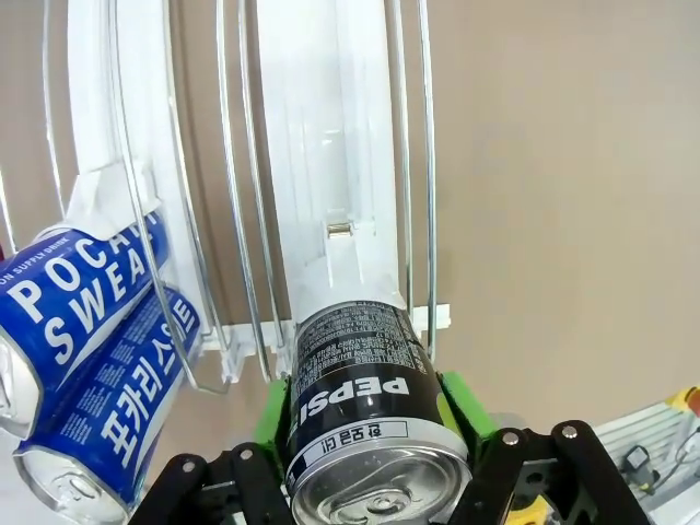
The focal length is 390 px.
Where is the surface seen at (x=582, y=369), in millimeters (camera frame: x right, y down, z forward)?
(184, 71, 284)

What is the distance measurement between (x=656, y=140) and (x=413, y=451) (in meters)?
0.273

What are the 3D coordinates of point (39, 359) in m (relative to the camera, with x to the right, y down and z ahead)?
(-0.092, 0.022, 0.087)

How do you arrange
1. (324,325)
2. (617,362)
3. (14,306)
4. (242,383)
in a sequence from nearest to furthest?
1. (14,306)
2. (324,325)
3. (242,383)
4. (617,362)

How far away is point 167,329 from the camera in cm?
18.5

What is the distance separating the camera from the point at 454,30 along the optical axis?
18.1 centimetres

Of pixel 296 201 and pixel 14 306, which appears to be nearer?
pixel 14 306

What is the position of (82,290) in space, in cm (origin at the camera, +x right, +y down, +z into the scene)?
(-9.8, 0.3, 11.7)

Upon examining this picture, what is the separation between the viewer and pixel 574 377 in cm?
28.6

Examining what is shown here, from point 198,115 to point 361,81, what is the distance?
0.088 meters

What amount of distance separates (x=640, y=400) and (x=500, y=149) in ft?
0.982

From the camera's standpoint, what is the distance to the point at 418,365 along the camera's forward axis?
13.0 centimetres

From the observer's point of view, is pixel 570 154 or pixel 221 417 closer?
pixel 570 154

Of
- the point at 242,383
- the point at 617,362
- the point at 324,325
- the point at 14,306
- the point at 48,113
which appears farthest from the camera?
the point at 617,362

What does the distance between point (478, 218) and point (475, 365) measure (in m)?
0.107

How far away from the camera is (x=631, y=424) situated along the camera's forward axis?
1.749 ft

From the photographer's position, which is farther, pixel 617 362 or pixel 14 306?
pixel 617 362

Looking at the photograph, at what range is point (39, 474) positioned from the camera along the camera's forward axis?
3.93 inches

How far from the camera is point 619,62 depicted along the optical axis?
190 millimetres

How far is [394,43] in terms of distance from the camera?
7.16 inches

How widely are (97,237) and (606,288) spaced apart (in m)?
0.316

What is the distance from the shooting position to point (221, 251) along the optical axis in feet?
0.715

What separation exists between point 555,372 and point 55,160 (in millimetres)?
384
